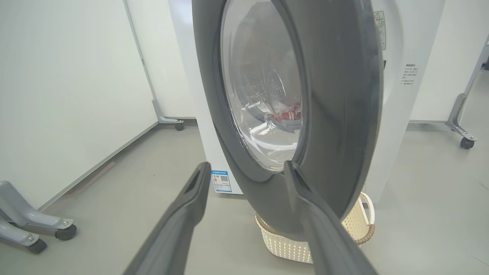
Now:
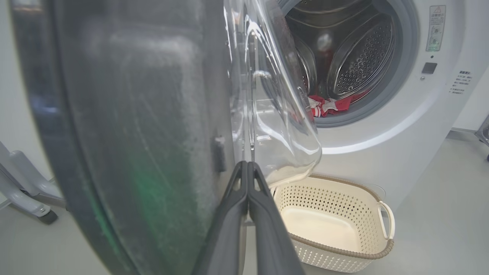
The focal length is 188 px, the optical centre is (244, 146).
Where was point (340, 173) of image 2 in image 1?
hidden
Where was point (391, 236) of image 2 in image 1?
[372, 222]
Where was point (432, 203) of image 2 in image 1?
[413, 191]
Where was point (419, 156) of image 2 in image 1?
[387, 145]
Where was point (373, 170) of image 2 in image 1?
hidden
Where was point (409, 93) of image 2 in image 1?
hidden
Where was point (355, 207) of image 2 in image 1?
hidden
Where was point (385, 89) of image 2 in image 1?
hidden
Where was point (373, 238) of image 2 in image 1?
[358, 228]
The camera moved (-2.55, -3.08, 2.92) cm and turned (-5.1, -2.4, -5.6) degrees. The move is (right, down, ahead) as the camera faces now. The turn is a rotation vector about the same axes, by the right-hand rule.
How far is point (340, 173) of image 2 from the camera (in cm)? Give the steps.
Match in image 1: hidden, so can't triangulate
Estimated depth ≈ 53.7 cm
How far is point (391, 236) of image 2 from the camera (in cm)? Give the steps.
Match in image 1: (372, 222)
Lens distortion: too large to triangulate
Estimated depth ≈ 39.3 cm
